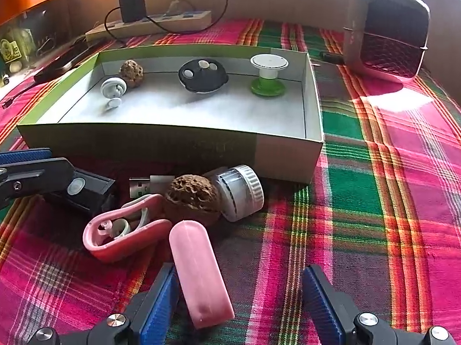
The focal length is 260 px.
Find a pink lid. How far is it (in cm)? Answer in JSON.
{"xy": [201, 273], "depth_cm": 10.4}
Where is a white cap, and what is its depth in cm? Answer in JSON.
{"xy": [241, 191], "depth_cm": 12.8}
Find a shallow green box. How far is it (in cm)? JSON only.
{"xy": [140, 141], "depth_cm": 15.3}
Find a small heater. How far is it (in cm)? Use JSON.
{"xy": [388, 34], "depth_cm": 22.1}
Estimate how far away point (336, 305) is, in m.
0.08
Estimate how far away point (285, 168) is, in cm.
15.5
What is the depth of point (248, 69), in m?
0.24
